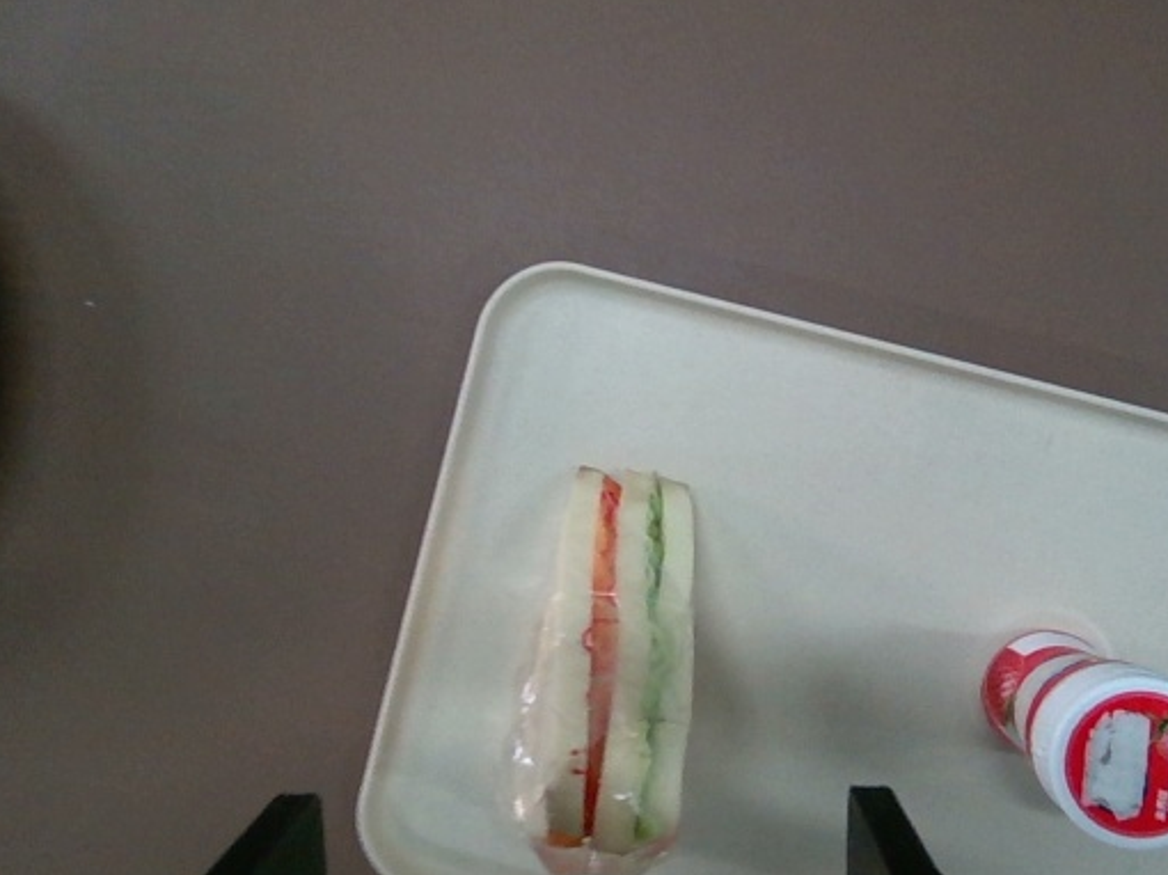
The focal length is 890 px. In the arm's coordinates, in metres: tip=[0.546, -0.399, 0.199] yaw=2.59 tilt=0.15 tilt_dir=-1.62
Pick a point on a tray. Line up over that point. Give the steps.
Tray: pixel (869, 489)
Where the gripper would land: (636, 617)
Error right in the image: about 0.087 m
Error up in the image: about 0.040 m
Image right, in the arm's axes = (cos(yaw), sin(yaw)) = (cos(2.59), sin(2.59)) = (-0.852, 0.524)
Image up, in the arm's axes = (-sin(yaw), cos(yaw)) = (-0.524, -0.852)
Move = error right * image right + error up * image up = 0.087 * (-0.852, 0.524) + 0.040 * (-0.524, -0.852) = (-0.095, 0.012) m
New position = tip + move = (0.546, -0.399) + (-0.095, 0.012) = (0.451, -0.387) m
Distance to move = sqrt((-0.095)^2 + 0.012^2) = 0.096 m
Lined up before moving (within 0.02 m)? 0.096 >= 0.02, so no
